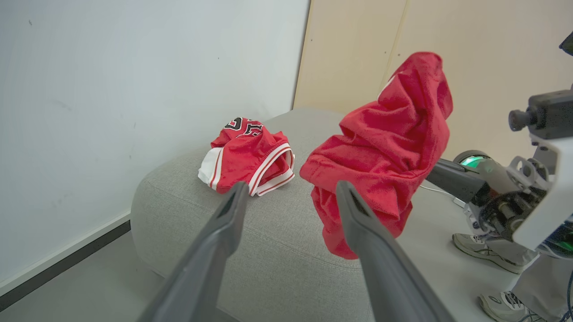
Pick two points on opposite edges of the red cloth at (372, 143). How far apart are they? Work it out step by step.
Real size ≈ 7.8 cm
Edge pixels: (344, 117), (419, 185)
Size in the image = √((419 - 344)² + (185 - 117)²) = 101 px
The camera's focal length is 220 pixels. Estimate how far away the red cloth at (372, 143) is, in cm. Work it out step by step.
Distance from the camera = focal length · real size / size in the image = 220 · 7.8 / 101 = 17.0 cm
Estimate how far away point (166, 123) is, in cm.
74.5
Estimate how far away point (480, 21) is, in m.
1.039
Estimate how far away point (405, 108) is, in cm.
16.5
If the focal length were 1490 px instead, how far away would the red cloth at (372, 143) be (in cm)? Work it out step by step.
Distance from the camera = focal length · real size / size in the image = 1490 · 7.8 / 101 = 115.1 cm
